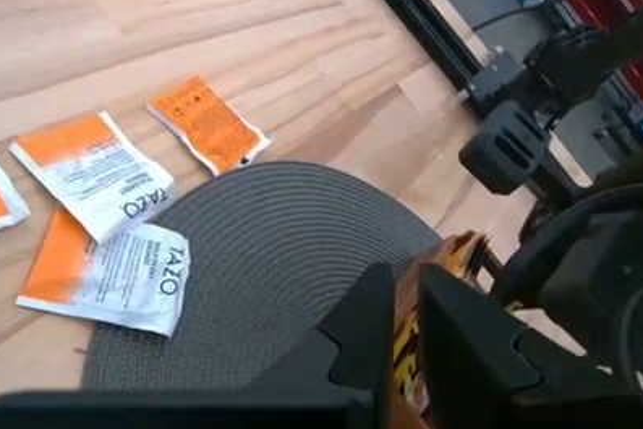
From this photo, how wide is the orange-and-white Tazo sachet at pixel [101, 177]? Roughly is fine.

The orange-and-white Tazo sachet at pixel [101, 177]: about 8 centimeters.

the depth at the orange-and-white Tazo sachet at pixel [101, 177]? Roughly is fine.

It's about 31 centimeters away.

